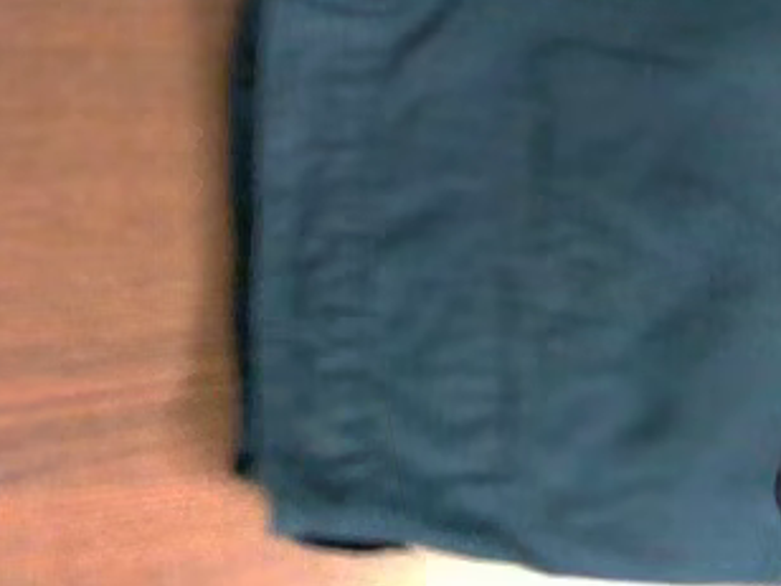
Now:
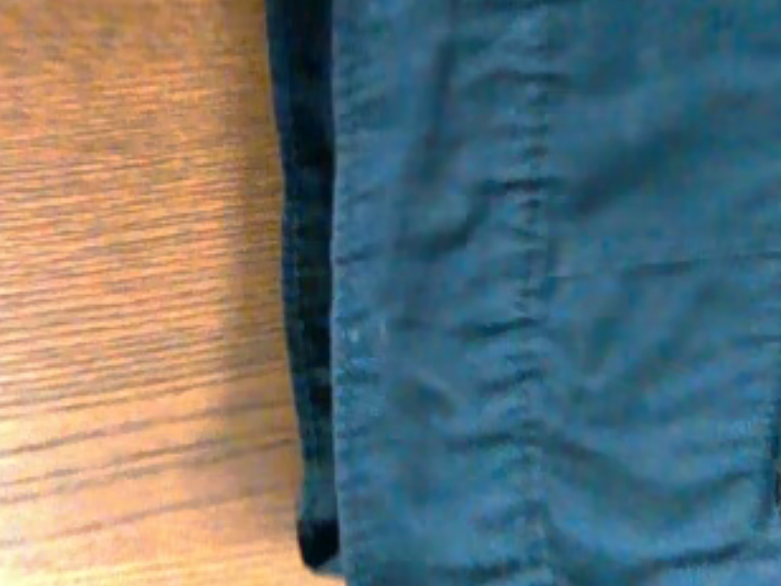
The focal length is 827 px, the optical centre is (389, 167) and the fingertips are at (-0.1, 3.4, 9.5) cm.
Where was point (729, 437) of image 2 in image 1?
[479, 391]
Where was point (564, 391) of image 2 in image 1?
[380, 353]
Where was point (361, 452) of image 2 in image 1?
[271, 387]
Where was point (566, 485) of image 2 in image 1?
[386, 409]
